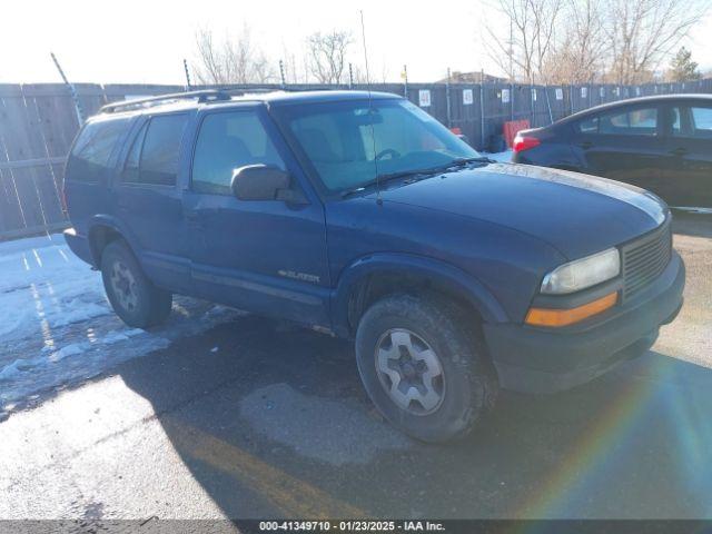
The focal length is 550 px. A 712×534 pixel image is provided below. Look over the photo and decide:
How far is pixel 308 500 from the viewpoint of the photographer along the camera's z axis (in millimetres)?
2658

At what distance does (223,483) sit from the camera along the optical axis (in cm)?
286

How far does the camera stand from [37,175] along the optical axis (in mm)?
9125

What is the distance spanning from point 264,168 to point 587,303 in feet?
6.34

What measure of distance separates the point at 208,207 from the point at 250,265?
55cm

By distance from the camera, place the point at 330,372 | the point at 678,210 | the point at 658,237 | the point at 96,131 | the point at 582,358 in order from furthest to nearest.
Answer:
the point at 678,210
the point at 96,131
the point at 330,372
the point at 658,237
the point at 582,358

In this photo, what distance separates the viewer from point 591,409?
320 cm

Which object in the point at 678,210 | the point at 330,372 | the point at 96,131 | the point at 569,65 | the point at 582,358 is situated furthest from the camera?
the point at 569,65

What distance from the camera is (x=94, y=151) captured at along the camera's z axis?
5.20 metres

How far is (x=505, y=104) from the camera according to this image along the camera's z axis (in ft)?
61.8

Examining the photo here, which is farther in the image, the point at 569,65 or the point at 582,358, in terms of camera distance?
the point at 569,65

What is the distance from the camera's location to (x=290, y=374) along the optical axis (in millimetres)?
3998

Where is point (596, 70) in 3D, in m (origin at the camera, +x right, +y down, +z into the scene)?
(15.68, -12.78, 35.59)

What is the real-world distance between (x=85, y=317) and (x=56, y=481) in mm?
2763

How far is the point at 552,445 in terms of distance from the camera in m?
2.92

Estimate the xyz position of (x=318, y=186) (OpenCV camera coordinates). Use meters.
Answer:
(-0.23, -0.49, 3.30)

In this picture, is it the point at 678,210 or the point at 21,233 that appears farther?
the point at 21,233

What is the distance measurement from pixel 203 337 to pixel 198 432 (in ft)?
5.08

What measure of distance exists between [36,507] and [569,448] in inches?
110

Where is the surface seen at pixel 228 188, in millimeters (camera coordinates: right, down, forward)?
(-886, -545, 3803)

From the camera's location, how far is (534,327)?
101 inches

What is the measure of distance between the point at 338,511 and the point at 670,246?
98.8 inches

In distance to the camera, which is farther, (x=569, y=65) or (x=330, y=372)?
(x=569, y=65)
